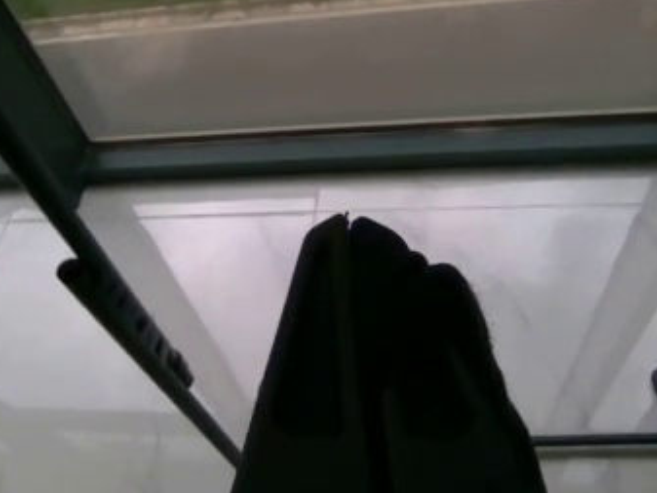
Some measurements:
Estimate how far from the lens the spot at pixel (406,127) is. Reply in plain English.

The picture puts the spot at pixel (406,127) at a depth of 4.8 ft.

For this image, determine the depth of the spot at pixel (615,160). Reply in plain English.

In camera coordinates, the spot at pixel (615,160) has a depth of 4.6 ft.

How far from the spot at pixel (365,88) is the spot at pixel (626,205)? Reply in plain English.

The estimated distance from the spot at pixel (365,88) to the spot at pixel (626,205) is 2.0 ft.

From this vantage point, how far off is the spot at pixel (240,238)? Reply in plain English.

In camera coordinates, the spot at pixel (240,238) has a depth of 4.7 ft.

Guess how far the spot at pixel (365,88) is from the lens. Reply in plain English.

Looking through the camera, the spot at pixel (365,88) is about 4.6 ft away.

From the spot at pixel (605,258), how far is the spot at pixel (406,127)? Reply in plain English.

The 3D distance between the spot at pixel (605,258) and the spot at pixel (406,127) comes to 1.7 ft.

Range to the spot at pixel (503,4)? Reply in plain English.

Seen from the camera, the spot at pixel (503,4) lies at a depth of 4.0 ft.

